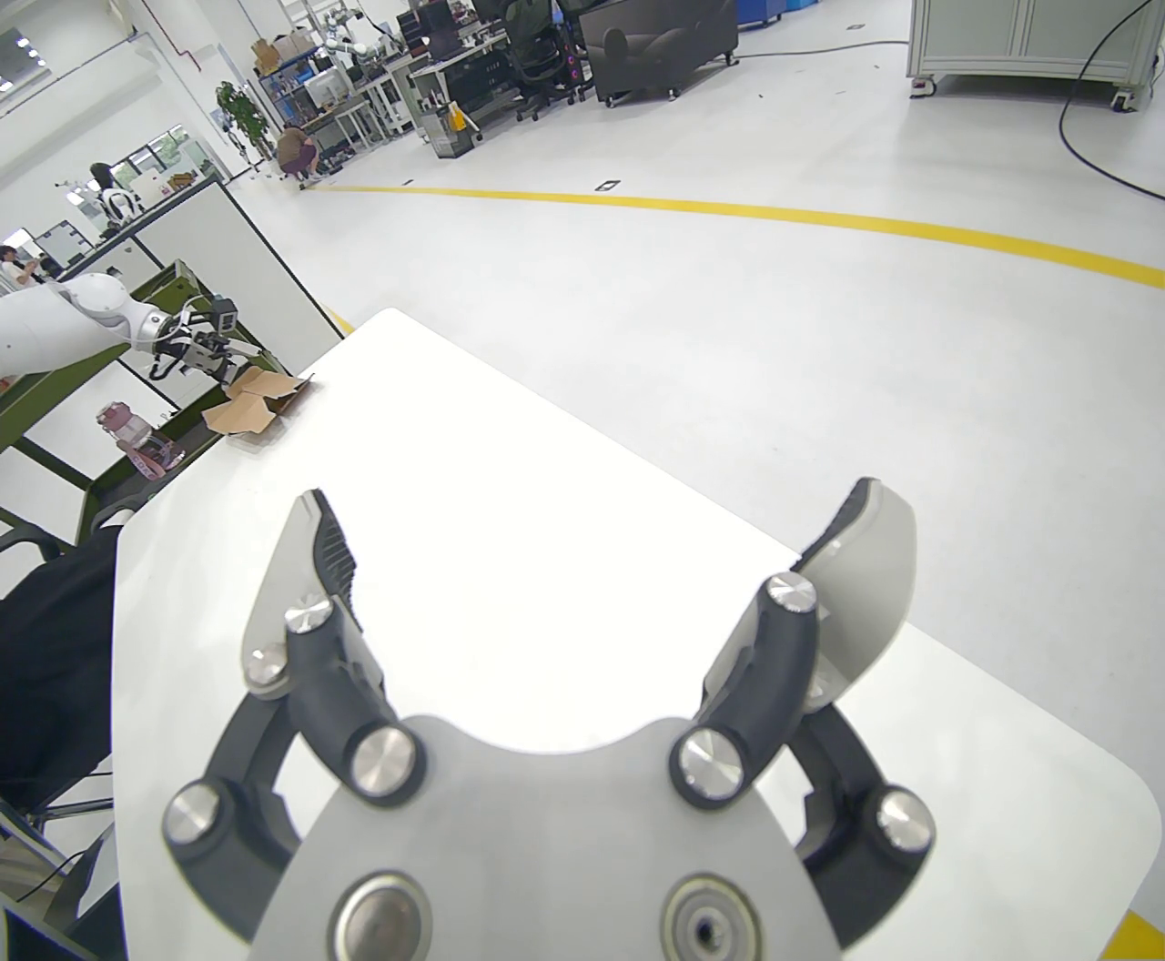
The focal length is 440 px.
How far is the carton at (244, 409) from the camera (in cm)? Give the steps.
Real size ≈ 12.8 cm
Edge pixels: (221, 434), (279, 373)
Apparent size = √((279 - 221)² + (434 - 373)²) = 84 px
Depth = focal length × real size / apparent size = 440 × 12.8 / 84 = 67.0 cm
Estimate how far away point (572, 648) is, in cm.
31.8
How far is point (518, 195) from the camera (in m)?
2.53
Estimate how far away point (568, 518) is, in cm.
38.9
